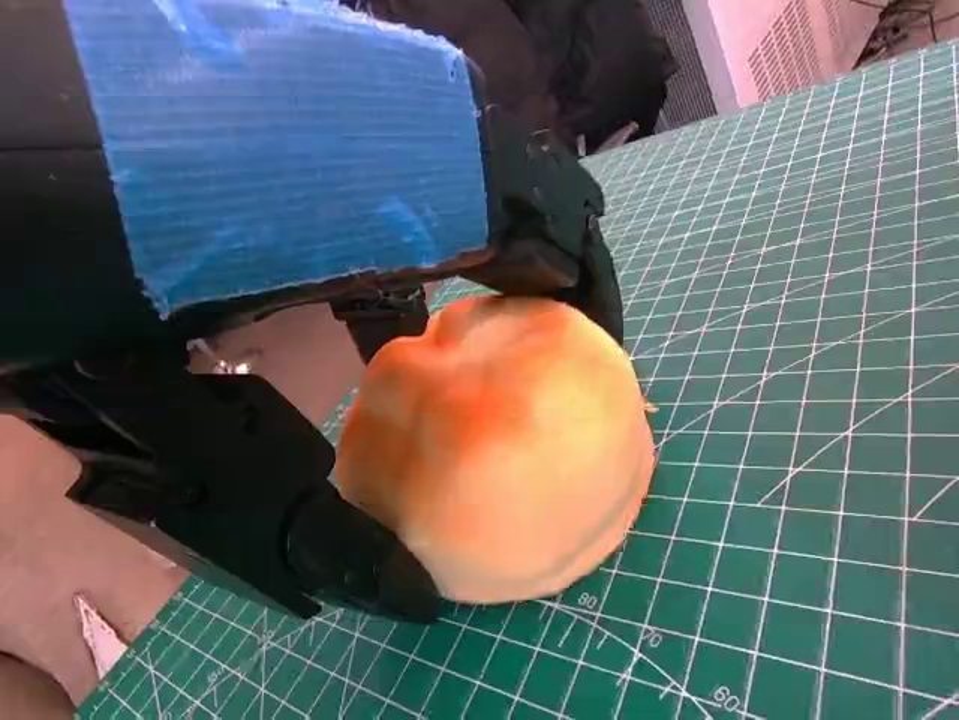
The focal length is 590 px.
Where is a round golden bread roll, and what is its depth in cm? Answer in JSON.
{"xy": [498, 438], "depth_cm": 10.0}
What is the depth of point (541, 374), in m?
0.103
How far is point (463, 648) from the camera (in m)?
0.121
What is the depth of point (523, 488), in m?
0.099
